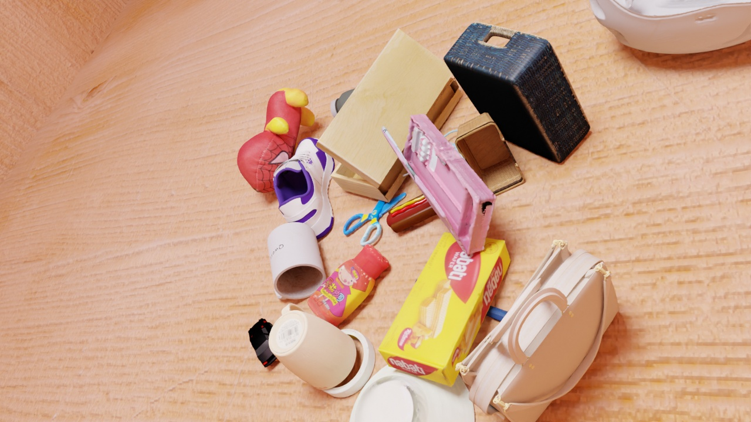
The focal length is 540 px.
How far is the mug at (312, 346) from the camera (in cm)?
73.6
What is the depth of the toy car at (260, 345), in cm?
85.8
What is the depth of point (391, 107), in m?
0.846
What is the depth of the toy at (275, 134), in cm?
107.4
